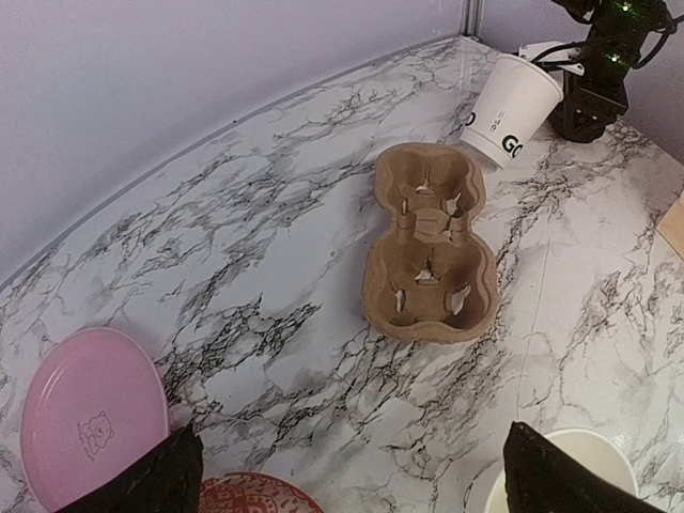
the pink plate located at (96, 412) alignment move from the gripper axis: 10 inches to the left and 6 inches down
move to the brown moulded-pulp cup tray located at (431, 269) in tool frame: 3 inches to the right, 2 inches down and 9 inches forward
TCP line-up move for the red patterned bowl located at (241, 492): 3 inches to the left and 6 inches down
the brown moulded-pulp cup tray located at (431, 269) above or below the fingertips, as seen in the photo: above
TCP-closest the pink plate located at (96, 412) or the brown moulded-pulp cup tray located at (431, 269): the brown moulded-pulp cup tray
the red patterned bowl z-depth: 8 inches
